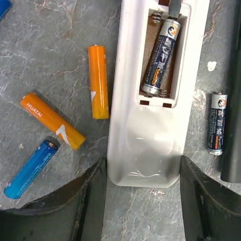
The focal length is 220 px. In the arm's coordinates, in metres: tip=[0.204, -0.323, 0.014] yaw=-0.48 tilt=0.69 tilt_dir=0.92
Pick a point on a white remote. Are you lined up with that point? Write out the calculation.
White remote: at (149, 140)
Going straight down, the gripper lands at: (143, 163)
Offset right in the picture ≈ 0.003 m
Offset up in the picture ≈ 0.018 m
Picture right, in the arm's axes = (cos(yaw), sin(yaw)) = (cos(-0.48), sin(-0.48)) = (0.887, -0.462)
Picture up, in the arm's axes = (-sin(yaw), cos(yaw)) = (0.462, 0.887)
Move = offset right × picture right + offset up × picture up = 0.003 × (0.887, -0.462) + 0.018 × (0.462, 0.887) = (0.011, 0.015) m
Target = tip + move = (0.204, -0.323) + (0.011, 0.015) = (0.215, -0.308) m
Distance to move = √(0.011² + 0.015²) = 0.019 m
Lined up (within 0.02 m)? 0.019 < 0.02, so yes
